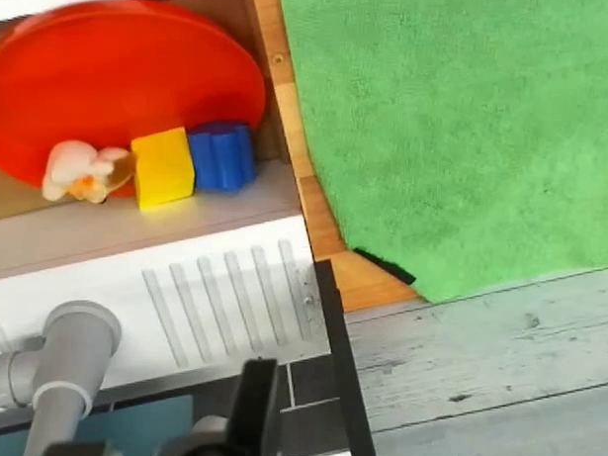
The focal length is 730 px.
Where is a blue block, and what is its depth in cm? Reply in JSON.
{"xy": [221, 152], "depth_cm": 50.1}
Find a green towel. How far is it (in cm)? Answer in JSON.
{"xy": [529, 76], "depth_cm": 46.3}
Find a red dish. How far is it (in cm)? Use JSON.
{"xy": [112, 71], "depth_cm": 45.9}
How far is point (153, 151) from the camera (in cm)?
51.4
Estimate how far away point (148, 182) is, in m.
0.508
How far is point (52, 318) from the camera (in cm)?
48.8
